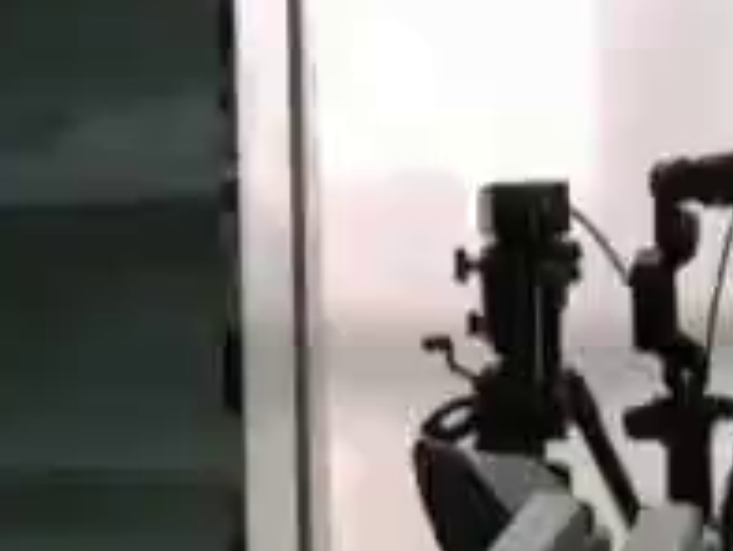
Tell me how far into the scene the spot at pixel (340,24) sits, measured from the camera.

1.58 m

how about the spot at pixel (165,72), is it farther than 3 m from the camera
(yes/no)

No

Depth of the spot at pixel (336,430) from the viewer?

1.53 m

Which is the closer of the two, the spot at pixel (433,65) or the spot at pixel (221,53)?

The spot at pixel (221,53)

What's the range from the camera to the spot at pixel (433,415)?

1.46 m

